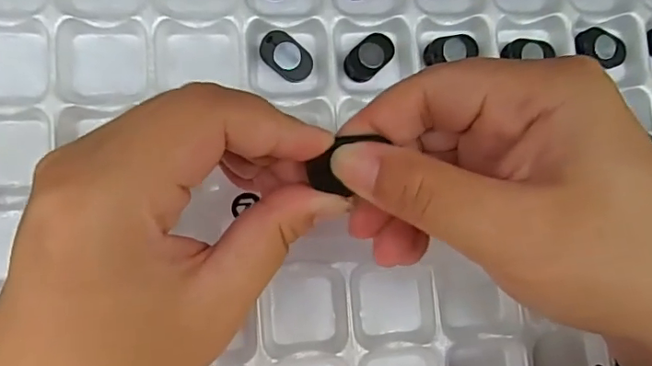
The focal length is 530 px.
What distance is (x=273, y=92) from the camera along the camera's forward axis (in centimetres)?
27.3

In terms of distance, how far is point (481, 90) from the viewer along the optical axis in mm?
151

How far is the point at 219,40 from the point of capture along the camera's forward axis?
27.1 cm

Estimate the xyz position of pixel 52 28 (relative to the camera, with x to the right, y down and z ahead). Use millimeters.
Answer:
(-129, -73, 249)

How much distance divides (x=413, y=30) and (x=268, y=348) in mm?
176

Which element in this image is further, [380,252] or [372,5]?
[372,5]

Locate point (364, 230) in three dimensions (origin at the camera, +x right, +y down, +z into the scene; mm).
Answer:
(13, 16, 175)

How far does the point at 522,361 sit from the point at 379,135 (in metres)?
0.17

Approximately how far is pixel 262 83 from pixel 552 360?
20.4cm

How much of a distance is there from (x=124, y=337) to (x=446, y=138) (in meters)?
0.12

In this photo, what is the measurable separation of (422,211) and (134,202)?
7.6 cm

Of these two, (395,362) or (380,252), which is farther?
(395,362)

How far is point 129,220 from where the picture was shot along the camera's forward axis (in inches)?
4.83

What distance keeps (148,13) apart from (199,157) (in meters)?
0.16

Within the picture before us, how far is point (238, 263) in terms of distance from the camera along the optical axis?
0.502 ft

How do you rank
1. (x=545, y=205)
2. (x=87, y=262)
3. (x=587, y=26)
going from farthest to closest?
(x=587, y=26)
(x=545, y=205)
(x=87, y=262)

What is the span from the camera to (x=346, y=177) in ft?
0.53

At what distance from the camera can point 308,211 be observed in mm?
165

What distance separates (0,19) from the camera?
0.25m

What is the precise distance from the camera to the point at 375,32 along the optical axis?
280 millimetres

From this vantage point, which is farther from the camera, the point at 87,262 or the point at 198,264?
the point at 198,264

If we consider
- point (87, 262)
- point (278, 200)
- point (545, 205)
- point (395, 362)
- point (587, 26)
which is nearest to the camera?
point (87, 262)

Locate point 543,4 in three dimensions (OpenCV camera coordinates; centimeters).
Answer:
(12.2, -10.0, 29.5)
